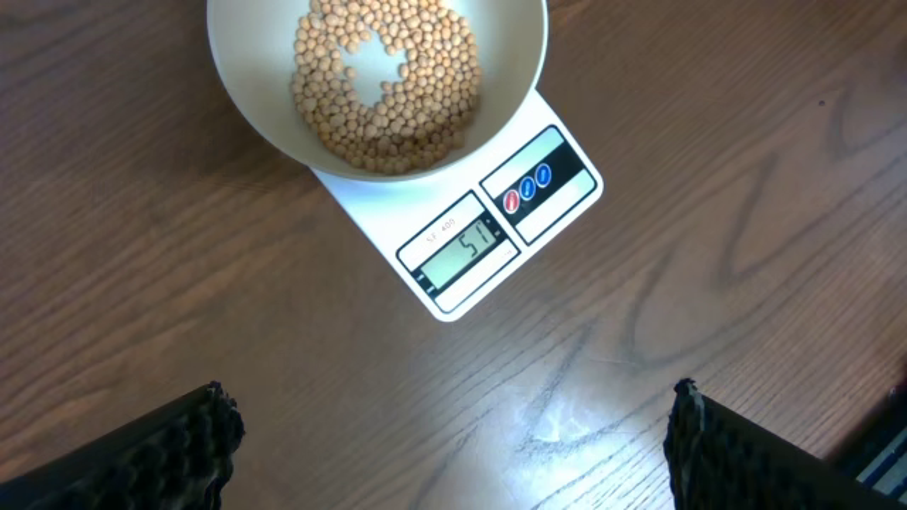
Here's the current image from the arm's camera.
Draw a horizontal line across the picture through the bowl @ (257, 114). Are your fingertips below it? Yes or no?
Yes.
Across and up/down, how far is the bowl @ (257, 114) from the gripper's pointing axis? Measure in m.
It's 0.099 meters left and 0.035 meters up in the gripper's frame.
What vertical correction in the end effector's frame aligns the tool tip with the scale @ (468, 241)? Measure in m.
Shift 0.056 meters down.
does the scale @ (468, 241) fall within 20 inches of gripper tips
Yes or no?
yes
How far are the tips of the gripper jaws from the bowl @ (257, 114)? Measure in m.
About 0.195 meters straight-line.
